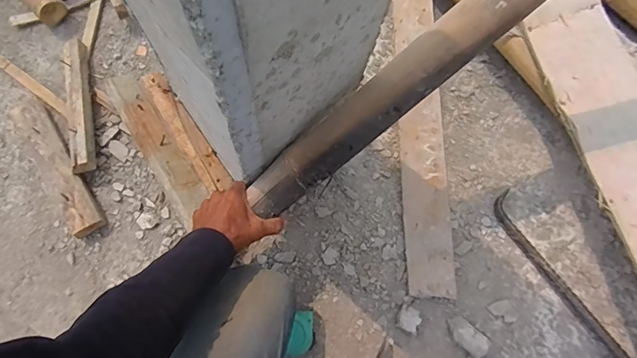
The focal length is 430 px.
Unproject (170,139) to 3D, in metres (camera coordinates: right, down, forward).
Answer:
(-0.281, -0.075, 0.801)

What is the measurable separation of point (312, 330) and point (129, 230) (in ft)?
1.278

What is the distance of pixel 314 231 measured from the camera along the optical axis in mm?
822

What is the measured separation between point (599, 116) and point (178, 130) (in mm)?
750

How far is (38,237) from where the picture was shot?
31.38 inches

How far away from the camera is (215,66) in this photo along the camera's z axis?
1.097 feet

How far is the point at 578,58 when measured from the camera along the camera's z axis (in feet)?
2.680

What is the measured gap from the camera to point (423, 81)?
0.522m

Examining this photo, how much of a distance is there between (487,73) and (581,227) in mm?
354

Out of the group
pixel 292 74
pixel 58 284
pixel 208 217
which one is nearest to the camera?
pixel 292 74

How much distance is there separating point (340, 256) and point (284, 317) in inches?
8.49

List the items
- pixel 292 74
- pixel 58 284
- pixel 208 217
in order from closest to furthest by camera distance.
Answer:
pixel 292 74
pixel 208 217
pixel 58 284

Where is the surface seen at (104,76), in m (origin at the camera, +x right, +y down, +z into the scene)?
(-0.457, -0.219, 0.887)

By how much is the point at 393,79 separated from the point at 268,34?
228mm

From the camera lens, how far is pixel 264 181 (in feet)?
2.019

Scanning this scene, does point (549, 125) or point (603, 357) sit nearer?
point (603, 357)

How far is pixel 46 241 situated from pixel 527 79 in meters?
0.961

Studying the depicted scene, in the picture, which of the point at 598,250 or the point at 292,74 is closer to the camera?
the point at 292,74

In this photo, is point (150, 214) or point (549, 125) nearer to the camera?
point (150, 214)

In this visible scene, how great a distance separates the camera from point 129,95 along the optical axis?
80.7 centimetres

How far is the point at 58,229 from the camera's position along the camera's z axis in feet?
2.624

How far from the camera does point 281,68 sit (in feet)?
1.336

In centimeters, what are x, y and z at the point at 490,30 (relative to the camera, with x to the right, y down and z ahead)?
(19.1, -16.7, 49.6)
